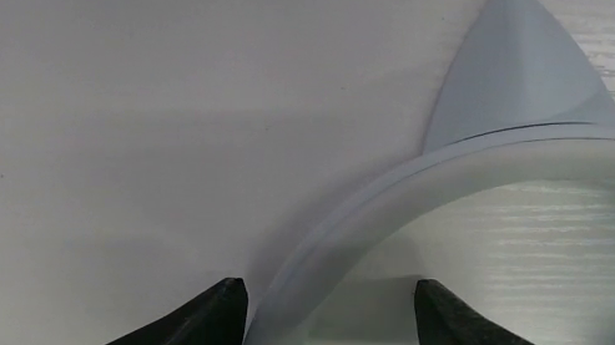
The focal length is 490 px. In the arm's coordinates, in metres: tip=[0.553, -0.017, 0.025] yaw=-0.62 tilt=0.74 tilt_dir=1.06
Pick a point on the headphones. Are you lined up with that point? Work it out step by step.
Headphones: at (525, 110)
Where the gripper would land if lowered vertically: (328, 287)
Error right in the picture ≈ 0.057 m
Error up in the picture ≈ 0.052 m
Picture right, in the arm's axes = (cos(yaw), sin(yaw)) = (cos(-0.62), sin(-0.62)) = (0.814, -0.581)
Picture up, in the arm's axes = (-sin(yaw), cos(yaw)) = (0.581, 0.814)
Move = error right × picture right + error up × picture up = 0.057 × (0.814, -0.581) + 0.052 × (0.581, 0.814) = (0.077, 0.009) m
Target = tip + move = (0.553, -0.017) + (0.077, 0.009) = (0.630, -0.008) m
Distance to move = √(0.077² + 0.009²) = 0.078 m
Lined up (within 0.02 m)? 0.078 ≥ 0.02, so no
